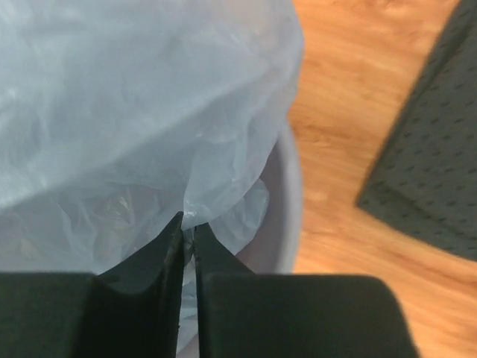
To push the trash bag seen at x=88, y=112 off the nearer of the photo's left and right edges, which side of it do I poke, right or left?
right
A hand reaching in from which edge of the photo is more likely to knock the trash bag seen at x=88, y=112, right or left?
left
